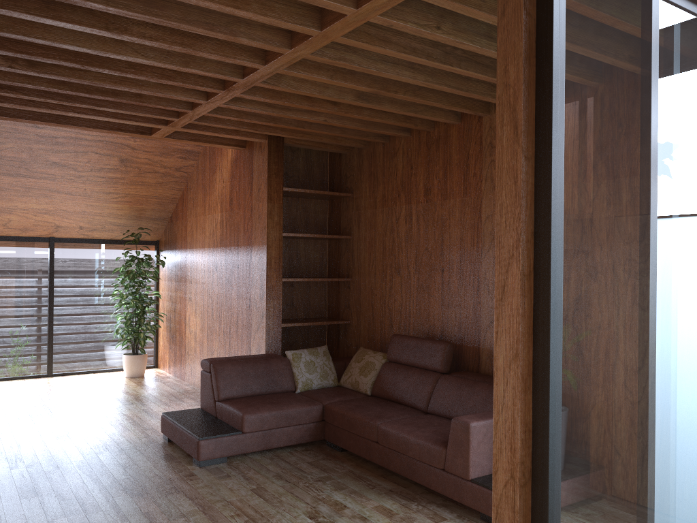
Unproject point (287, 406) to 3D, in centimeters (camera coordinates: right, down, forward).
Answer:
(-48, 97, 413)

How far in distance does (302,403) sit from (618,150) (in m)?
3.11

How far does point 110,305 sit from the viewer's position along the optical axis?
23.3 ft

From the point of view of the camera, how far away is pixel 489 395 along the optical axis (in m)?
3.61

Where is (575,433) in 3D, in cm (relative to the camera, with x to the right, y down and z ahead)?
(60, 46, 166)

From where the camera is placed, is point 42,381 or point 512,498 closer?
point 512,498

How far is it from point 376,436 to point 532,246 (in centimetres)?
232

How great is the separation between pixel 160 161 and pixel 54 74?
2865 millimetres

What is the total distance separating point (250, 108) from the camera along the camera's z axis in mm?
3976

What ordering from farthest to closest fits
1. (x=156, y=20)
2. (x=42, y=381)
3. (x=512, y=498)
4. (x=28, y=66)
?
(x=42, y=381) → (x=28, y=66) → (x=156, y=20) → (x=512, y=498)

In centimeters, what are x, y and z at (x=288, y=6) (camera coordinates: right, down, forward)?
(-30, -110, 256)

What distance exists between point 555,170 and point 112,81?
9.11ft

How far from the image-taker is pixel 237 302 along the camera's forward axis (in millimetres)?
5413

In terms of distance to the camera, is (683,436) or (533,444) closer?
(683,436)

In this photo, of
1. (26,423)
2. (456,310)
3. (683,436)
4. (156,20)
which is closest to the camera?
(683,436)

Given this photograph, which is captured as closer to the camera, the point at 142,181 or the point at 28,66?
the point at 28,66

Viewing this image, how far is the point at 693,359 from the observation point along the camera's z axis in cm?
140

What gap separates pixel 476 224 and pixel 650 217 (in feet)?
8.71

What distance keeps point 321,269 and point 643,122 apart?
4356 millimetres

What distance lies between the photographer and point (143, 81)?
3587 mm

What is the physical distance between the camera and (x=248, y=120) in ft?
14.1

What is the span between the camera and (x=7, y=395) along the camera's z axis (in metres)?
5.74

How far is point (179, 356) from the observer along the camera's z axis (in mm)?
6719
